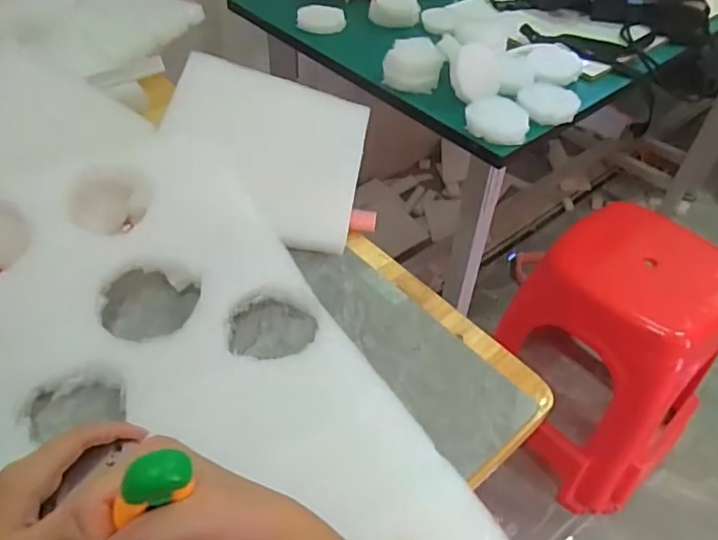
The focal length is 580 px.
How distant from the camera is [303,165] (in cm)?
61.8

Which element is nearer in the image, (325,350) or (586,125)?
(325,350)

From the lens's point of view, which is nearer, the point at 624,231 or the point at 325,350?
the point at 325,350

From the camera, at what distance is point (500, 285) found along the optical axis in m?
1.572

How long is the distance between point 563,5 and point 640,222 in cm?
39.6

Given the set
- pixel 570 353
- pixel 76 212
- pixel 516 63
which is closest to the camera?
pixel 76 212

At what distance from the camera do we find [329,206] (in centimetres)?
59.2

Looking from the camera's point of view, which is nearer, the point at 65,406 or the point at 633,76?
the point at 65,406

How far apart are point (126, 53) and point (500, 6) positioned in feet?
2.079

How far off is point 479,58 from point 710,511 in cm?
98.3

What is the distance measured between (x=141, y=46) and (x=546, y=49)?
0.565 m

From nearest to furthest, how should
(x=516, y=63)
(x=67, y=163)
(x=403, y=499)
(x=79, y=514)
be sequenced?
(x=79, y=514), (x=403, y=499), (x=67, y=163), (x=516, y=63)

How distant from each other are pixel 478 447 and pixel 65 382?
1.069 ft

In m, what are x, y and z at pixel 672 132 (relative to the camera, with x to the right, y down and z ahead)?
(1.032, -0.452, 1.907)

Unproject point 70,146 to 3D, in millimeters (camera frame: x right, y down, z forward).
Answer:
(-314, -134, 635)

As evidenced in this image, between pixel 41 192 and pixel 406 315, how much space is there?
0.362m

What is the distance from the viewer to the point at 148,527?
0.258 m

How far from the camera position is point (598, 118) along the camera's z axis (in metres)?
1.952

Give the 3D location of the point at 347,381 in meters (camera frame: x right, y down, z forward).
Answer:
(-0.009, 0.089, 0.467)

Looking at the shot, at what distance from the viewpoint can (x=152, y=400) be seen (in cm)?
44.0

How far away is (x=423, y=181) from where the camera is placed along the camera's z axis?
1.823m

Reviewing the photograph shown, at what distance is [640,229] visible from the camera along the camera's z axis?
999 mm

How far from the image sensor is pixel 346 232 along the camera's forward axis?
592mm
